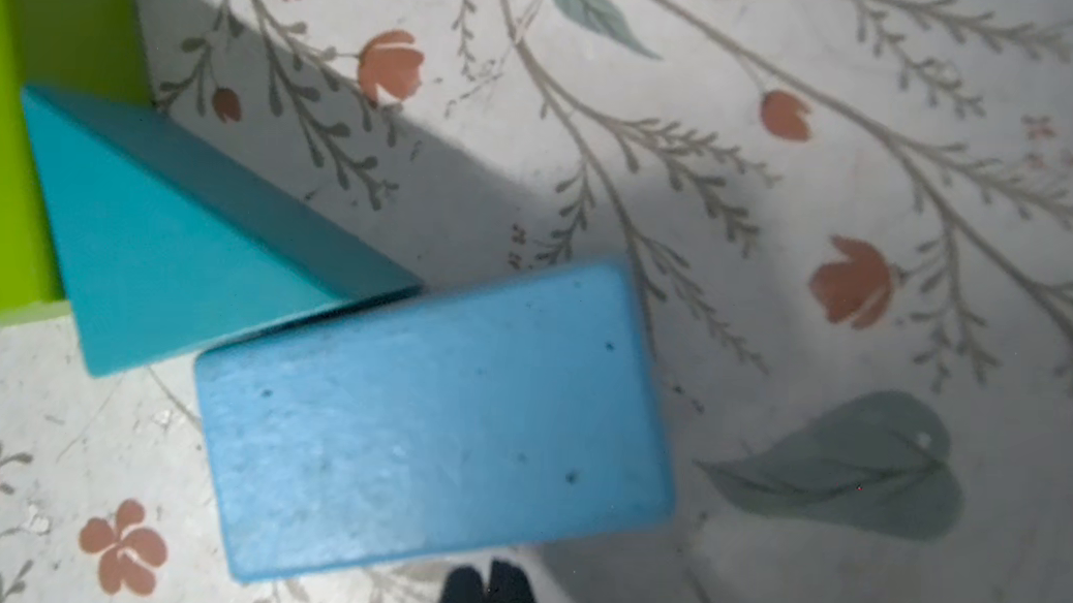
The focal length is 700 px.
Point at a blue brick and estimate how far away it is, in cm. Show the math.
Location: (431, 425)
Edges: (212, 468), (652, 387)
Apparent size = sqrt((652 - 212)**2 + (468 - 387)**2) = 447 px
True size ~ 5.6 cm
Distance = focal length * true size / apparent size = 700 * 5.6 / 447 = 8.8 cm
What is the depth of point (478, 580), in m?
0.090
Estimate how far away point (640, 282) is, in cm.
10.7
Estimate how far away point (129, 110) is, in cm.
11.5
